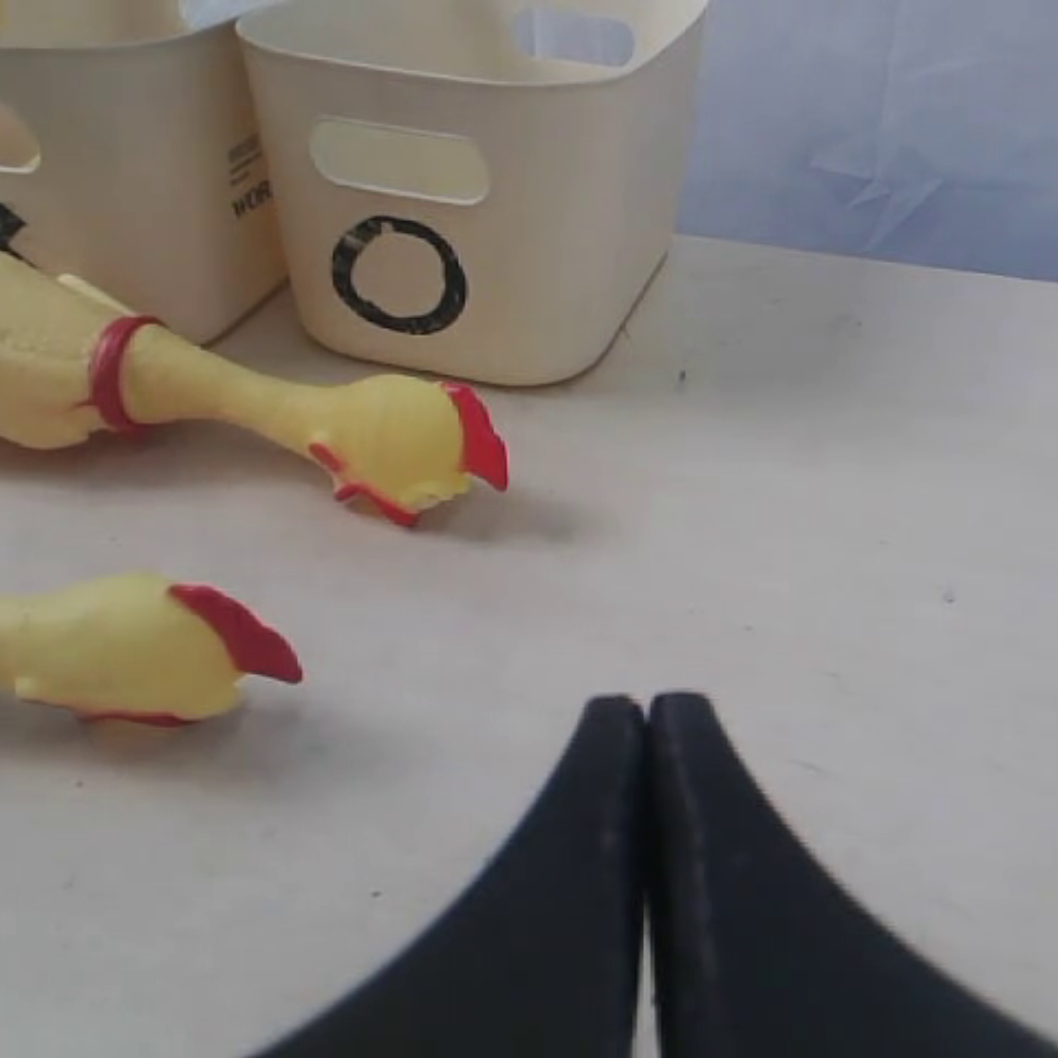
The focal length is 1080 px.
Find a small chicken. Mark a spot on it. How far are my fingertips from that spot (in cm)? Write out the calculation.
Where the fingertips would meet: pixel (643, 771), depth: about 12.0 cm
Small chicken: pixel (137, 649), depth: about 29.8 cm
Ahead = object depth - fingertip depth = 29.8 - 12.0 = 17.8 cm
Right of the fingertips: about -13.9 cm
Down from the fingertips: about 1.3 cm
Straight-line distance = sqrt(ahead^2 + right^2 + down^2) = sqrt(17.8^2 + (-13.9)^2 + 1.3^2) = 22.6 cm
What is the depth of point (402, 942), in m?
0.287
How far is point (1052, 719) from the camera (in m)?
0.364
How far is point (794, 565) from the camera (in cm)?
42.1
